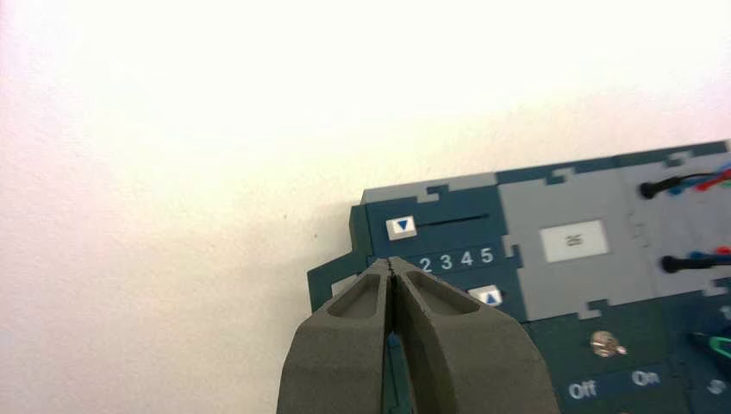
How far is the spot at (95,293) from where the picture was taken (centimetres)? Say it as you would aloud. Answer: thirty-three centimetres
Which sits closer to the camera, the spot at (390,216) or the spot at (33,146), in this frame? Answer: the spot at (390,216)
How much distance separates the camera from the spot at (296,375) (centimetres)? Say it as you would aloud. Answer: seven centimetres
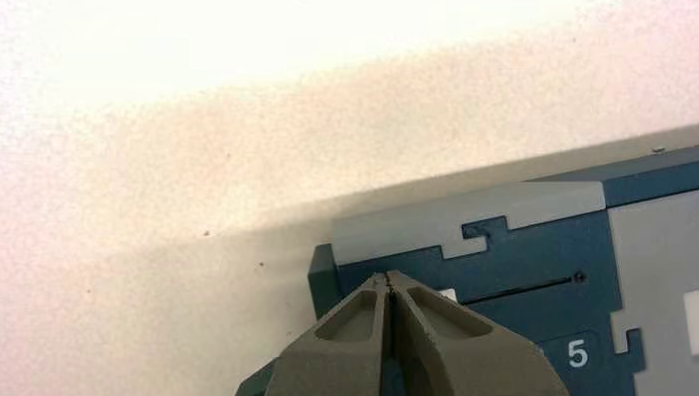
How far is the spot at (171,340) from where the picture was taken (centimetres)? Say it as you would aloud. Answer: twenty-four centimetres
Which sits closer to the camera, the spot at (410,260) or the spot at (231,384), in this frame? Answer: the spot at (410,260)
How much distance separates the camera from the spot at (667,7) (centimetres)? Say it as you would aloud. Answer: twenty-four centimetres
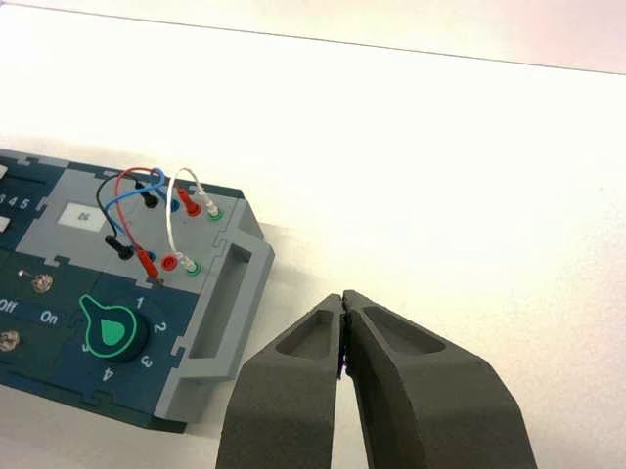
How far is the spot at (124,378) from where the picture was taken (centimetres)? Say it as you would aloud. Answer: thirty-three centimetres
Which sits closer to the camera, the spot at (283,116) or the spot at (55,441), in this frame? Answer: the spot at (55,441)
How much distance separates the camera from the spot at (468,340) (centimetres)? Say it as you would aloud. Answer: forty centimetres
